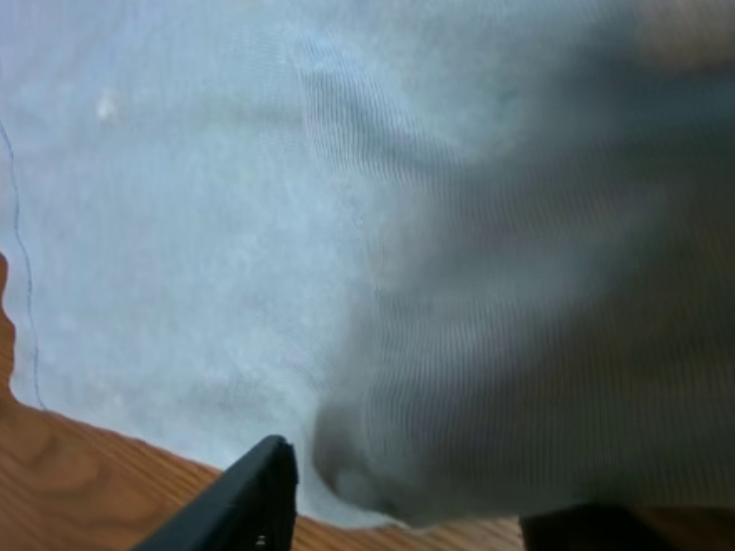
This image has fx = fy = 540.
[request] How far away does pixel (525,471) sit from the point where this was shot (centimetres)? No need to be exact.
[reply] ~9 centimetres.
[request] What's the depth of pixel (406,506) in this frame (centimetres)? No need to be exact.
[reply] ~10 centimetres.
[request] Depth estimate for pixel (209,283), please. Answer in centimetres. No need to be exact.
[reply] ~13 centimetres.
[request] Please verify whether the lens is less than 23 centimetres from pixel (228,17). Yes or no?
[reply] Yes.
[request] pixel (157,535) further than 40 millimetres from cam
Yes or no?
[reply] Yes.
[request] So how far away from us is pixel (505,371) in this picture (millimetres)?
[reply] ~88 millimetres.
